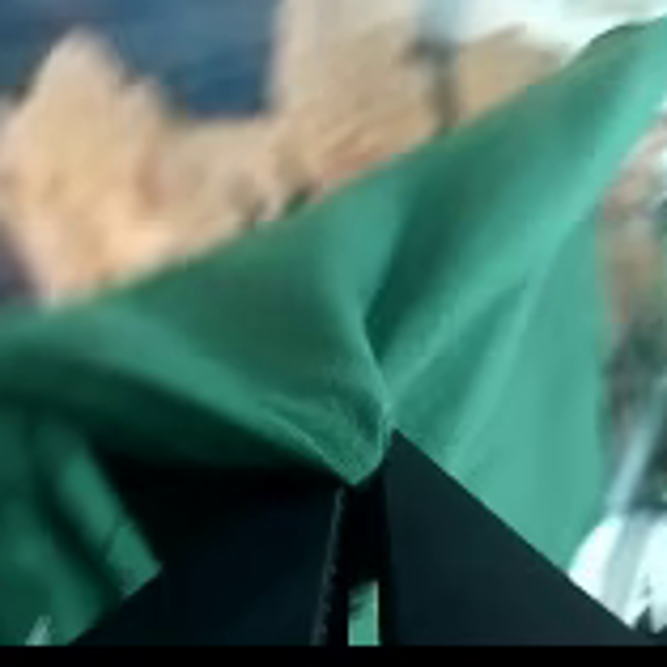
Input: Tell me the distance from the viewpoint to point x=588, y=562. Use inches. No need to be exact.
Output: 31
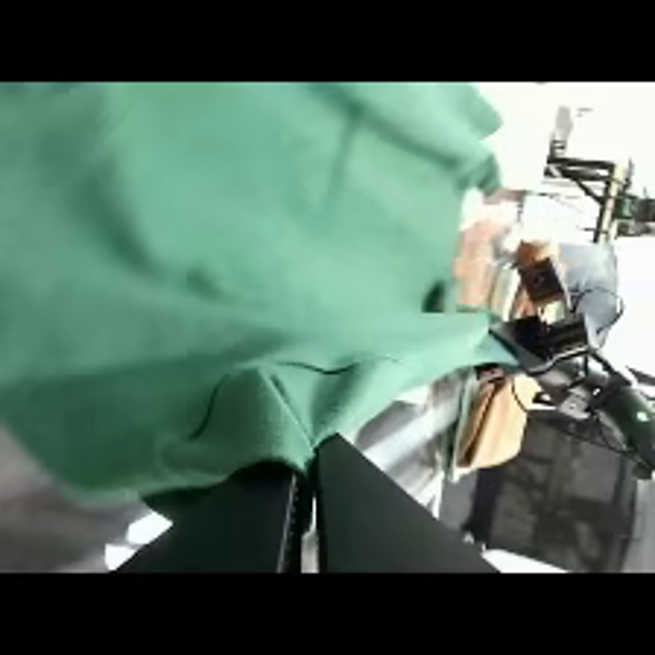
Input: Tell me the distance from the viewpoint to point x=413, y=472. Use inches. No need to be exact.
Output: 32
